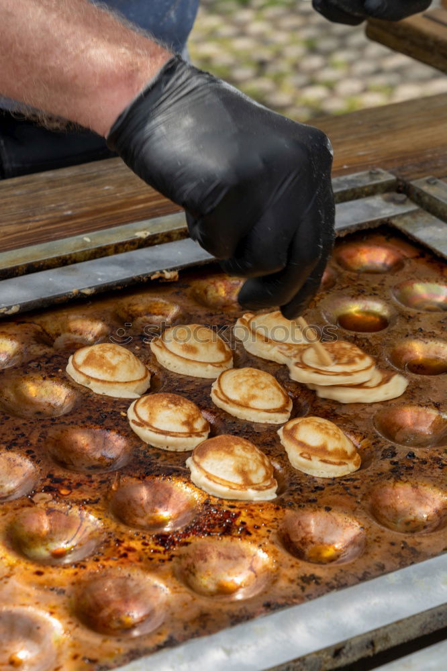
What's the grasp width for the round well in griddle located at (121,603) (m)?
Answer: The real-world width of the round well in griddle located at (121,603) is close to 0.042m.
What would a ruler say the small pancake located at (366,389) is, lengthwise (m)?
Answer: In real life, the small pancake located at (366,389) is about 0.053m long.
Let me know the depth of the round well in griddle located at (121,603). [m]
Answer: Looking through the camera, the round well in griddle located at (121,603) is about 0.566m away.
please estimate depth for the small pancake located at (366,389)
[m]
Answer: The distance from the camera to the small pancake located at (366,389) comes out to 0.685m.
